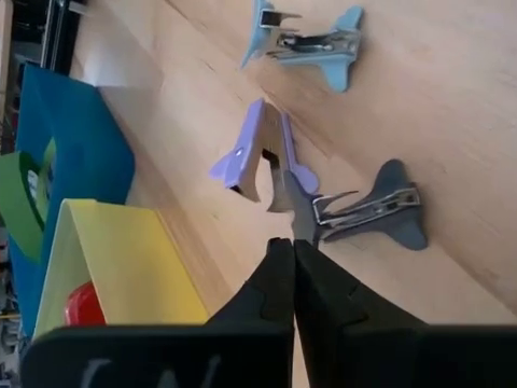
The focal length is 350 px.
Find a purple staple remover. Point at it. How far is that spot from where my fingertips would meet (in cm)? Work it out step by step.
Where the fingertips would meet: at (294, 258), depth ≈ 11.0 cm
Purple staple remover: at (265, 139), depth ≈ 16.8 cm
Ahead = object depth - fingertip depth = 16.8 - 11.0 = 5.8 cm
Right of the fingertips ≈ -0.9 cm
Down from the fingertips ≈ -4.7 cm
Distance = √(ahead² + right² + down²) = √(5.8² + (-0.9)² + (-4.7)²) = 7.5 cm
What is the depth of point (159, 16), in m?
0.29
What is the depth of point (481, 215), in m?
0.12
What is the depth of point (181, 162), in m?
0.26
